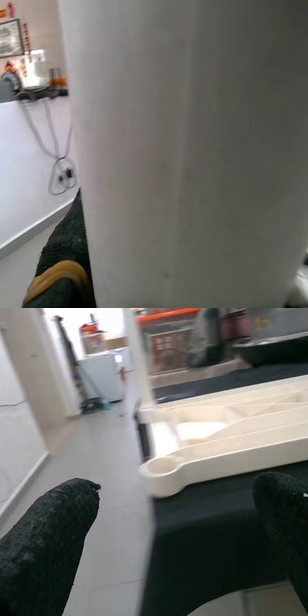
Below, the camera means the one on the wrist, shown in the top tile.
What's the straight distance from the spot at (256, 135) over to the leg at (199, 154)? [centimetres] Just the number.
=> 1.0
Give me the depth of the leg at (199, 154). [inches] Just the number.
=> 1.9
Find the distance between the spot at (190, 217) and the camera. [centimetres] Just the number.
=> 5.3
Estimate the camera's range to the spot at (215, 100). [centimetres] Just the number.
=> 4.5
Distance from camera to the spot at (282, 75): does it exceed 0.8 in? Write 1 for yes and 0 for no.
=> 1
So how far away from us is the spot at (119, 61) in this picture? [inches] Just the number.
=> 1.8
